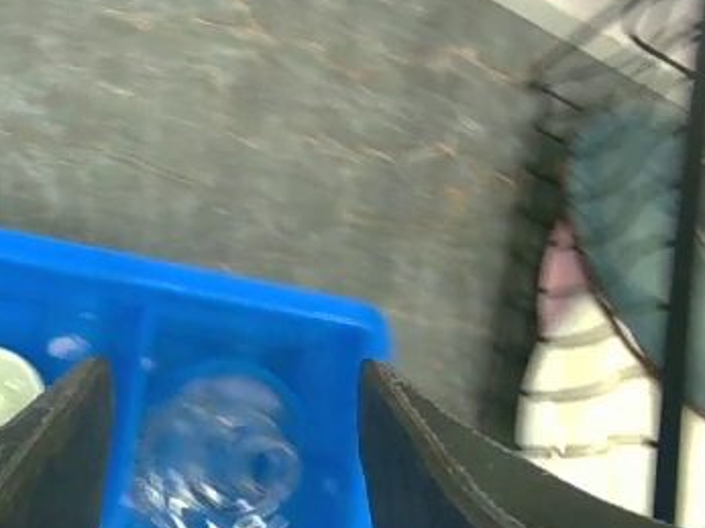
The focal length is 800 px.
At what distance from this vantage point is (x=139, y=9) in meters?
0.39

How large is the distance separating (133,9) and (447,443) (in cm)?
34.1

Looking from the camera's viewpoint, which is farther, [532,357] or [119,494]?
[532,357]

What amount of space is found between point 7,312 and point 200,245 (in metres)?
0.10

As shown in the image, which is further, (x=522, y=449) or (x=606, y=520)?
(x=522, y=449)

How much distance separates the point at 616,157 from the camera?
0.44 m

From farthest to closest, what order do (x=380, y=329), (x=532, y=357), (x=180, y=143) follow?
(x=532, y=357), (x=180, y=143), (x=380, y=329)

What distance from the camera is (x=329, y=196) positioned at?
41.5 cm

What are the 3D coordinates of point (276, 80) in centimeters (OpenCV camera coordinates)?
(-4.0, -9.6, 41.5)

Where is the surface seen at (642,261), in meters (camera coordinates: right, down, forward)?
(0.140, -0.001, 0.409)

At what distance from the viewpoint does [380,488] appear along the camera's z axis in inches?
4.97

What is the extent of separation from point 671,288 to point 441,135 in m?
0.18

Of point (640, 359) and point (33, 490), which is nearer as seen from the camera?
point (33, 490)

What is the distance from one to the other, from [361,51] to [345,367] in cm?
20.5

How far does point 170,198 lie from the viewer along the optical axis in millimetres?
373

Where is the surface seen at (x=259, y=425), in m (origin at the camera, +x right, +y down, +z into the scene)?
(-0.036, 0.061, 0.301)

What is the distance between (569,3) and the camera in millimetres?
526

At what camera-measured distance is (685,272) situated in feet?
1.01

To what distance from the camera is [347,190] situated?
0.42 metres

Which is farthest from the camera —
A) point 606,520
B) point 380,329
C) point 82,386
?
point 380,329

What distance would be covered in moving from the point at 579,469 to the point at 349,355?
0.466ft

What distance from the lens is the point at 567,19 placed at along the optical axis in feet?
1.73
